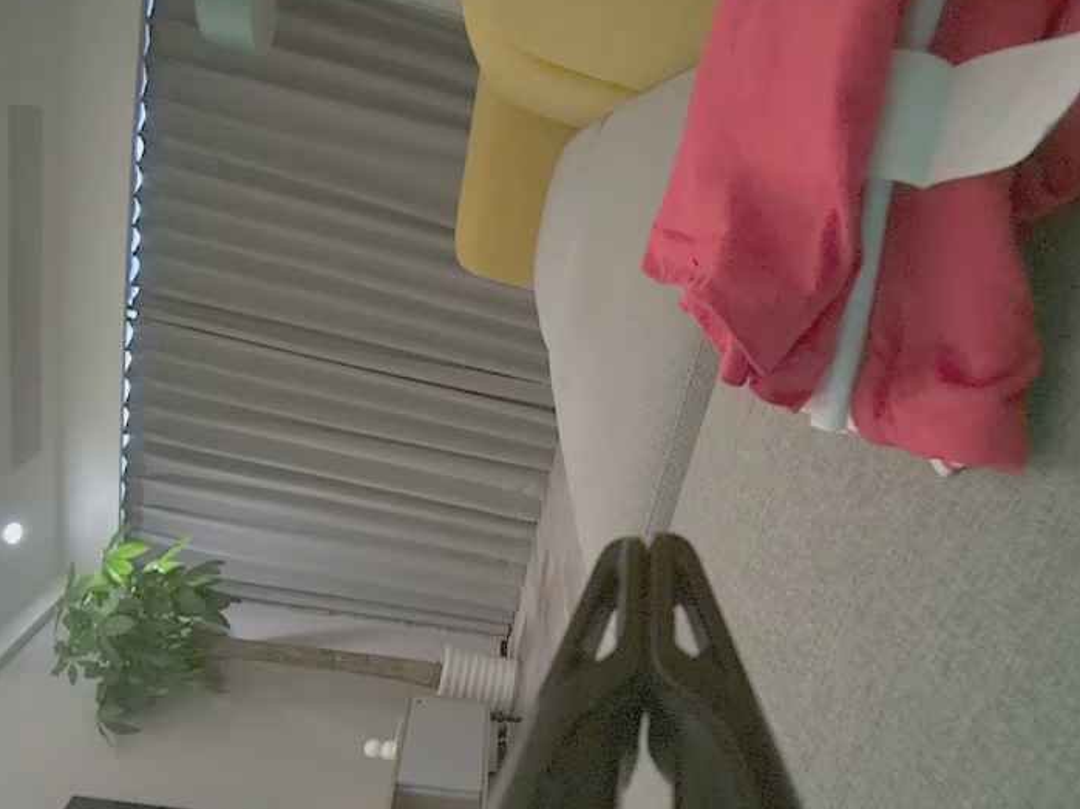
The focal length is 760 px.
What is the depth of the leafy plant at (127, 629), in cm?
317.7
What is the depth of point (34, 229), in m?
3.06
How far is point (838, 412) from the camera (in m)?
0.19
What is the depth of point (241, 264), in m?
3.43
